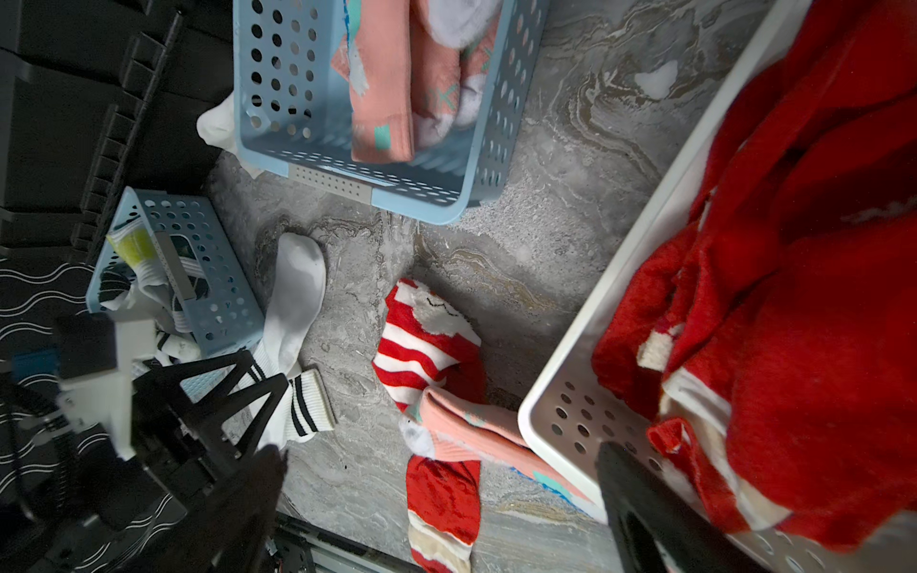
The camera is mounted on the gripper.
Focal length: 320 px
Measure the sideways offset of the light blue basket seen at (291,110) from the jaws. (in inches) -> 5.5in left
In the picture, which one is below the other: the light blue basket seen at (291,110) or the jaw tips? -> The jaw tips
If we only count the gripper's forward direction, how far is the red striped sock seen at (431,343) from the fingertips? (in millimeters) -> 144mm
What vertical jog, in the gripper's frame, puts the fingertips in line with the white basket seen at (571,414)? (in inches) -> 2.8in down
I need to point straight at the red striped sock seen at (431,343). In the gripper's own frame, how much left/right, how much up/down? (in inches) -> 0.5in left, 2.6in down
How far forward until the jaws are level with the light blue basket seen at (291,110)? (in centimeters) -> 25.6cm
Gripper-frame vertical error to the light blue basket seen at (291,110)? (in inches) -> 3.4in up
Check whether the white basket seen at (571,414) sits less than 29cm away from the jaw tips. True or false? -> True
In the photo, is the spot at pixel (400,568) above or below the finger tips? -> Below
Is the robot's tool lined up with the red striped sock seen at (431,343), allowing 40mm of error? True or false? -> False
